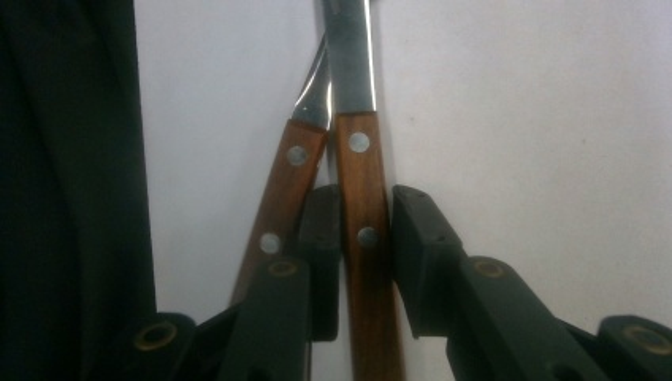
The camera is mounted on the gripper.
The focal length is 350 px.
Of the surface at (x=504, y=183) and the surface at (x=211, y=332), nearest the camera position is the surface at (x=211, y=332).
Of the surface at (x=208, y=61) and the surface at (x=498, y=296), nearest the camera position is the surface at (x=498, y=296).
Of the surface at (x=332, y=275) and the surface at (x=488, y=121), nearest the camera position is the surface at (x=332, y=275).
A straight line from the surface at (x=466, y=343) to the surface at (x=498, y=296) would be 0.4 in long.
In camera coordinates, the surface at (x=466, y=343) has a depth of 2.4 in.
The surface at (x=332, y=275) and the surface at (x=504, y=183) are 2.9 in apart.
